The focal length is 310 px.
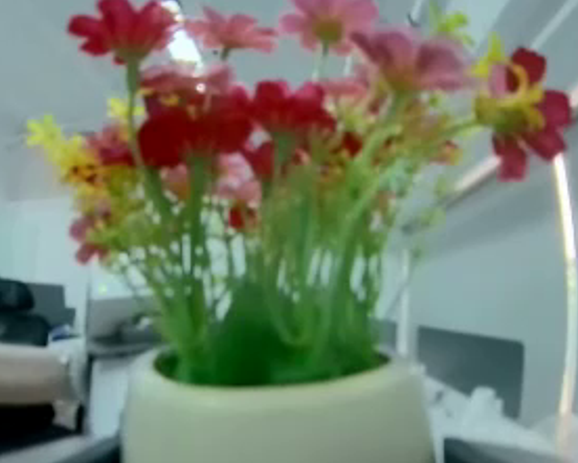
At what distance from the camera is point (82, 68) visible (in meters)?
2.96

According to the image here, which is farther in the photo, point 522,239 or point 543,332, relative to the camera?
point 522,239

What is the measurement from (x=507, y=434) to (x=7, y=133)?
5824 millimetres

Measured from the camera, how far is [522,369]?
0.70m

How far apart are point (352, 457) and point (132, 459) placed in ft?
0.19

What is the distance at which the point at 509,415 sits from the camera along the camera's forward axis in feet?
2.31

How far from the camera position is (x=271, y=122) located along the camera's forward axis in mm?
87

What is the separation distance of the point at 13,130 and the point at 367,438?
18.118 ft

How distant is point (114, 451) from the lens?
6.9 cm

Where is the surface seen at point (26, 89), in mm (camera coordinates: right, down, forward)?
(-2977, -1813, 2955)

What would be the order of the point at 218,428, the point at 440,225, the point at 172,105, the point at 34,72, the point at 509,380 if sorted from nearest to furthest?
the point at 218,428 → the point at 172,105 → the point at 509,380 → the point at 440,225 → the point at 34,72

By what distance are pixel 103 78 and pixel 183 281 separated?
419.3 cm

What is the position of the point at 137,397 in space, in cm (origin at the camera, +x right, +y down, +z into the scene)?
(-4.0, 4.3, 7.0)

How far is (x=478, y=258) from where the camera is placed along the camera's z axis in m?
1.57

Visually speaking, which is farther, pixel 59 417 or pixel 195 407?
pixel 59 417

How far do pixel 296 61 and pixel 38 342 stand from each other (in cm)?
308.0

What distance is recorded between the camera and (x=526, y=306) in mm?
1117

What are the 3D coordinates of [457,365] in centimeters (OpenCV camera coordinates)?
(65.0, 48.2, 105.5)

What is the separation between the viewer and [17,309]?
1270 mm

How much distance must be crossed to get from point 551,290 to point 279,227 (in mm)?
1333

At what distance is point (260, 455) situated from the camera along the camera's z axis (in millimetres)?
55

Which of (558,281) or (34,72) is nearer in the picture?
(558,281)

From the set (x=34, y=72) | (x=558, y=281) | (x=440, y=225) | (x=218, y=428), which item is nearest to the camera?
(x=218, y=428)
